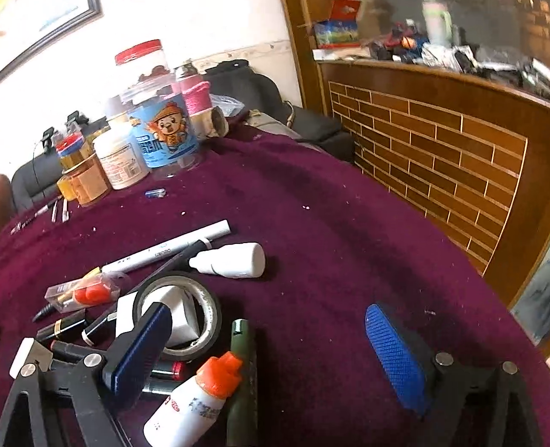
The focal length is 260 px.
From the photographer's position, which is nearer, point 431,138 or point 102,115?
point 431,138

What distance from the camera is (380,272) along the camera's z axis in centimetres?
18.2

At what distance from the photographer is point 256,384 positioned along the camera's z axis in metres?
0.131

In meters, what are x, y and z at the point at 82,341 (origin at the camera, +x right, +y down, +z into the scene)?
(-0.172, 0.105, 0.169)

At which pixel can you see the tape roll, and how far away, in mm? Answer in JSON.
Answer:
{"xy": [204, 293], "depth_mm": 164}

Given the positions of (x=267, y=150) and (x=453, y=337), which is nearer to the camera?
(x=453, y=337)

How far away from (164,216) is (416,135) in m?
0.780

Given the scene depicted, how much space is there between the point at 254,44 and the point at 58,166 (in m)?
1.457

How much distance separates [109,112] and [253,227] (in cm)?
44.9

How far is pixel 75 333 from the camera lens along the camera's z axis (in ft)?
0.553

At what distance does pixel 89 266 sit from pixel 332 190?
29.3 cm

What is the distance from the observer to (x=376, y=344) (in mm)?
98

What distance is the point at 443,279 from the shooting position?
15.5 cm

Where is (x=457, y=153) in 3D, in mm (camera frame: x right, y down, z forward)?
(532, -208, 607)

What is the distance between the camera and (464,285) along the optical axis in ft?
0.487

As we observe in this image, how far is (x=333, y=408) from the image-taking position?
115 mm

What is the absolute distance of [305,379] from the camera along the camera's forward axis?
0.439 feet

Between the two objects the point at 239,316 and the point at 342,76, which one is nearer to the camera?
the point at 239,316
